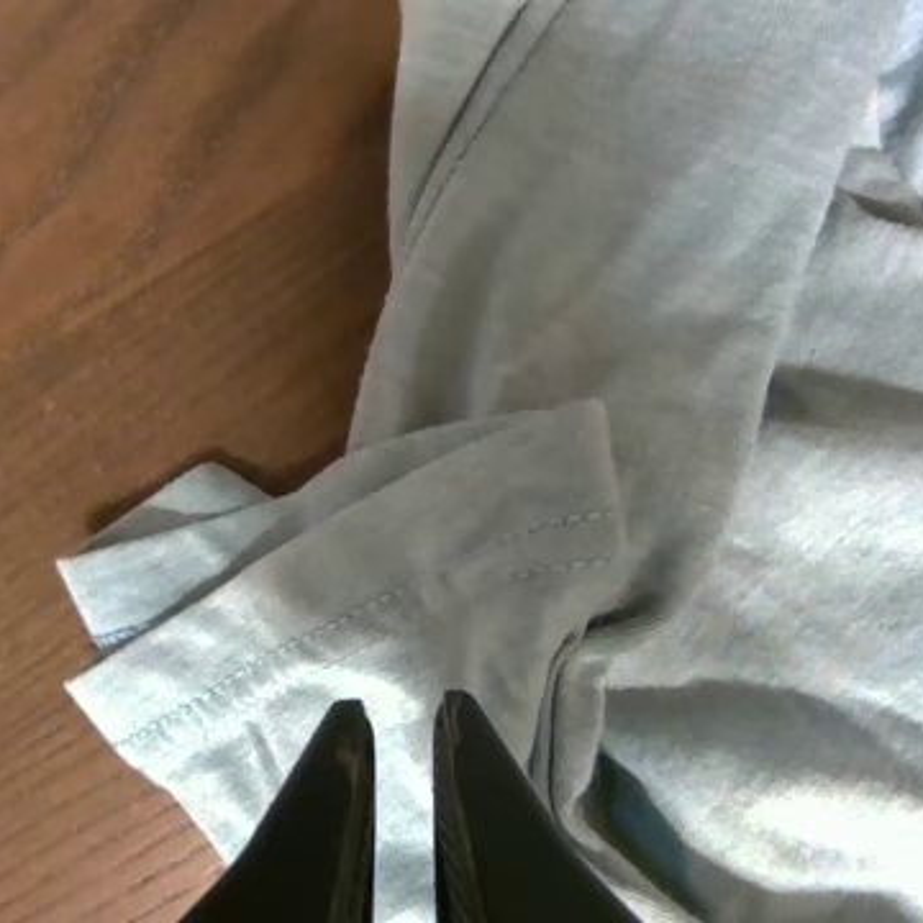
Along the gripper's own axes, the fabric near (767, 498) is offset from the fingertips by 0.060 m right, 0.009 m up and 0.049 m forward.
